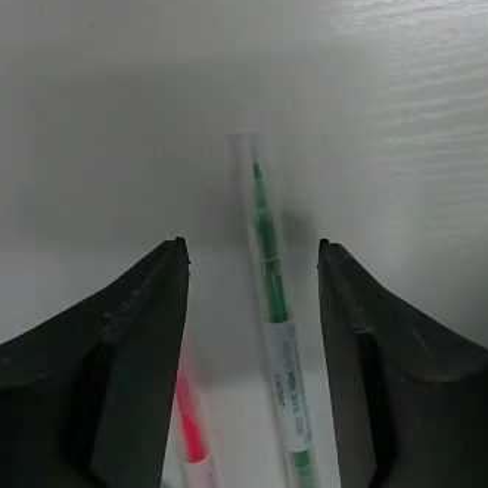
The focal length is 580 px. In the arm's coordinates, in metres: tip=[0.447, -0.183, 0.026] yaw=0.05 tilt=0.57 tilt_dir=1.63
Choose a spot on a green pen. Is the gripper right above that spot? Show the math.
Green pen: pixel (274, 314)
Spot straight below the gripper: (252, 235)
Gap right in the image ≈ 0.006 m
Gap up in the image ≈ -0.024 m
Image right, in the arm's axes = (cos(yaw), sin(yaw)) = (cos(0.05), sin(0.05)) = (0.999, 0.050)
Image up, in the arm's axes = (-sin(yaw), cos(yaw)) = (-0.050, 0.999)
Move = gap right * image right + gap up * image up = 0.006 * (0.999, 0.050) + (-0.024) * (-0.050, 0.999) = (0.007, -0.024) m
Goal = tip + move = (0.447, -0.183) + (0.007, -0.024) = (0.454, -0.207) m
Distance to move = sqrt(0.007^2 + (-0.024)^2) = 0.025 m
Lined up (within 0.02 m)? 0.025 >= 0.02, so no
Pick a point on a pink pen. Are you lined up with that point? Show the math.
Pink pen: pixel (195, 447)
Spot straight below the gripper: (252, 235)
Gap right in the image ≈ -0.021 m
Gap up in the image ≈ -0.075 m
Image right, in the arm's axes = (cos(yaw), sin(yaw)) = (cos(0.05), sin(0.05)) = (0.999, 0.050)
Image up, in the arm's axes = (-sin(yaw), cos(yaw)) = (-0.050, 0.999)
Move = gap right * image right + gap up * image up = -0.021 * (0.999, 0.050) + (-0.075) * (-0.050, 0.999) = (-0.017, -0.076) m
Goal = tip + move = (0.447, -0.183) + (-0.017, -0.076) = (0.430, -0.259) m
Distance to move = sqrt((-0.017)^2 + (-0.076)^2) = 0.078 m
Lined up (within 0.02 m)? 0.078 >= 0.02, so no
